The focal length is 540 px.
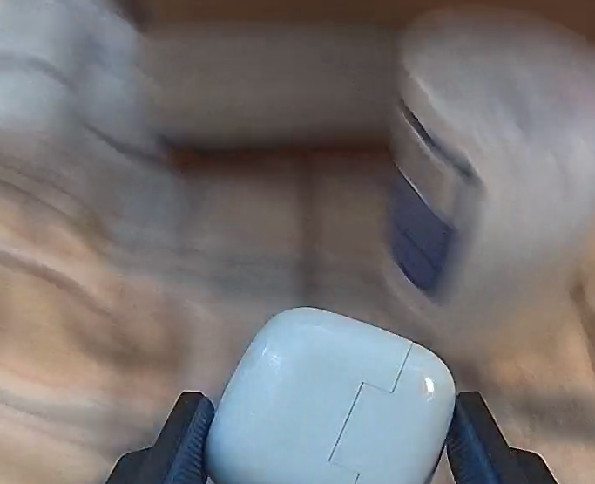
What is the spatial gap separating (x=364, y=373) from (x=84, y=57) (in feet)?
0.60

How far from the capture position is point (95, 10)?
0.744ft

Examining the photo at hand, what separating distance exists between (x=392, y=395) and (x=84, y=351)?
0.09m

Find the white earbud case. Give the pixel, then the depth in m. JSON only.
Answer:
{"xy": [334, 426], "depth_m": 0.100}

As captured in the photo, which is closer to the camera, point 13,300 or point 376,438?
point 376,438

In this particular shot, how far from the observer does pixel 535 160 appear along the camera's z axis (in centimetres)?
11.0

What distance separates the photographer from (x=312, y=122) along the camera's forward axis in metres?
0.18

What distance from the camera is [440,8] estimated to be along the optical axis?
14.1cm

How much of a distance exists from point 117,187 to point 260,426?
121mm

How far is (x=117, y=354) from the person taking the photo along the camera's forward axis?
5.87 inches

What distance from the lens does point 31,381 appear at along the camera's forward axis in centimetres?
13.4

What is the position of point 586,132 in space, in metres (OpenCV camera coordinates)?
(0.068, -0.027, 0.112)

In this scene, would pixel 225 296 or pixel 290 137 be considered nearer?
pixel 225 296

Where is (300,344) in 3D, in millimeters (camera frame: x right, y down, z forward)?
(1, 21, 110)

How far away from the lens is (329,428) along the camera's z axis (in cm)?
10.0

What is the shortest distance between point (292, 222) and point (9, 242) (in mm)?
96

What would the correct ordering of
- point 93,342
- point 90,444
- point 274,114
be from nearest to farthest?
point 90,444, point 93,342, point 274,114

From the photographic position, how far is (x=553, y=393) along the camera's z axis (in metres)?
0.15
